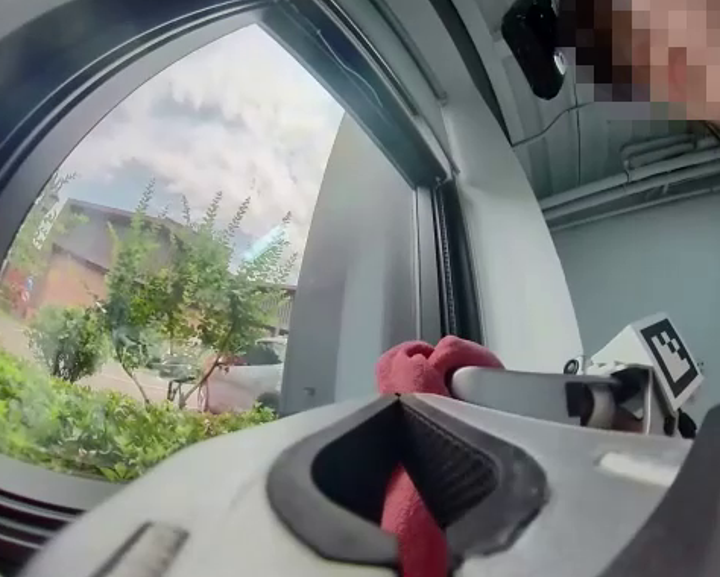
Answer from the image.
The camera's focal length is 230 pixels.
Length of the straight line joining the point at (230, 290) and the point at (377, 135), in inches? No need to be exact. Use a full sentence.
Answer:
The point at (230, 290) and the point at (377, 135) are 82 in apart.
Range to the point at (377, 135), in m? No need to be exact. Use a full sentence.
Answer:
Along the camera's viewing axis, the point at (377, 135) is 0.58 m out.
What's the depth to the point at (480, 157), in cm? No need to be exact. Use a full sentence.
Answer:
The estimated depth of the point at (480, 157) from the camera is 67 cm.
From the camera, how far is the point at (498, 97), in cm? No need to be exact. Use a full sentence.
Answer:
Relative to the camera, the point at (498, 97) sits at a depth of 93 cm.
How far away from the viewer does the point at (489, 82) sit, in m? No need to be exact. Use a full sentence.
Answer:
The point at (489, 82) lies at roughly 0.92 m from the camera.
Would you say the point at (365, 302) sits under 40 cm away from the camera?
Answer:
No
